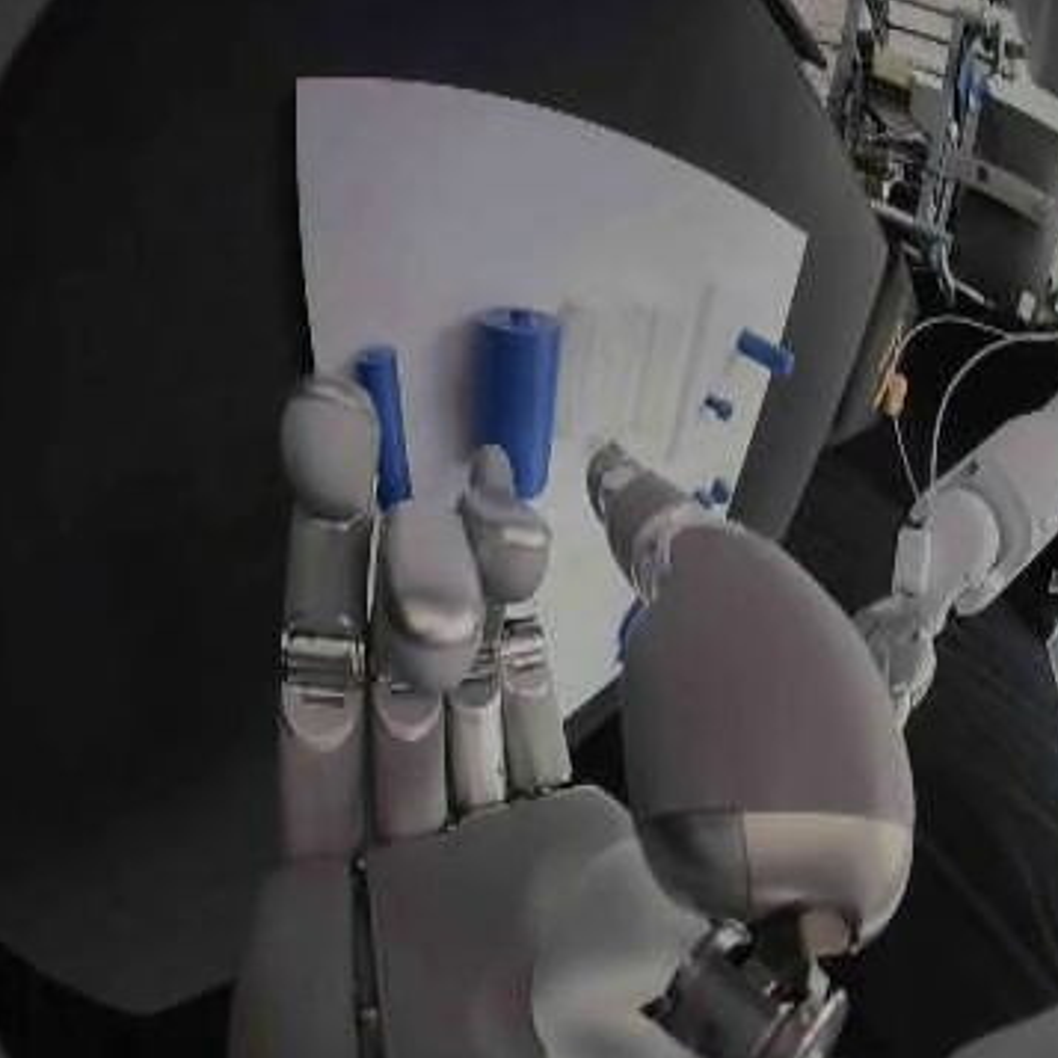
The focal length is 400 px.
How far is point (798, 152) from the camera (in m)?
0.217
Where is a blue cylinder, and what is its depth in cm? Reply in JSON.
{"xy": [520, 354], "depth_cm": 13.4}
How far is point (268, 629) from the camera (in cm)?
14.5
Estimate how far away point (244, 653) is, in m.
0.140
